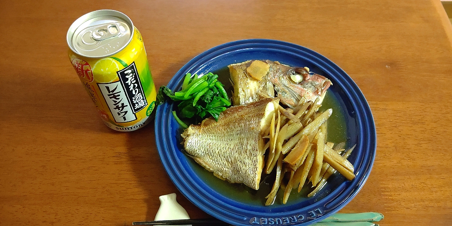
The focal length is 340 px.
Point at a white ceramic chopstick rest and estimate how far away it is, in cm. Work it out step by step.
Location: (170, 209)
Edges: (160, 204), (189, 217)
Span in the image = sqrt((189 - 160)^2 + (217 - 204)^2) = 32 px
True span ≈ 2.8 cm
Depth = focal length * true span / span in the image = 340 * 2.8 / 32 = 29.7 cm
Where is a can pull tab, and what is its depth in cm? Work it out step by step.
Location: (106, 32)
Edges: (91, 35), (123, 28)
Span in the image = sqrt((123 - 91)^2 + (35 - 28)^2) = 33 px
True span ≈ 2.6 cm
Depth = focal length * true span / span in the image = 340 * 2.6 / 33 = 26.8 cm
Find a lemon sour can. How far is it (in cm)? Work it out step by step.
Location: (113, 68)
Edges: (91, 12), (137, 129)
Span in the image = sqrt((137 - 91)^2 + (129 - 12)^2) = 126 px
True span ≈ 10.3 cm
Depth = focal length * true span / span in the image = 340 * 10.3 / 126 = 27.8 cm
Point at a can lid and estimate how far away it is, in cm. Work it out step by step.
Location: (100, 34)
Edges: (67, 40), (133, 26)
Span in the image = sqrt((133 - 67)^2 + (40 - 26)^2) = 67 px
True span ≈ 5.5 cm
Depth = focal length * true span / span in the image = 340 * 5.5 / 67 = 27.9 cm
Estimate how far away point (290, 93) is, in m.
0.360
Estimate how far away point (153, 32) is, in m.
0.437
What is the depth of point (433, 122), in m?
0.363
